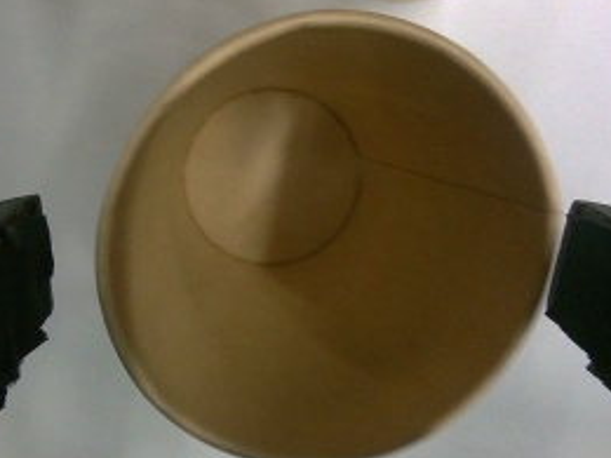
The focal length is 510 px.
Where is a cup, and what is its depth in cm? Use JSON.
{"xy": [330, 233], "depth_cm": 15.6}
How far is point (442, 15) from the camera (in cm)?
15.0
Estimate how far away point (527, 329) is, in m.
0.07
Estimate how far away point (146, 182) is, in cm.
8.5
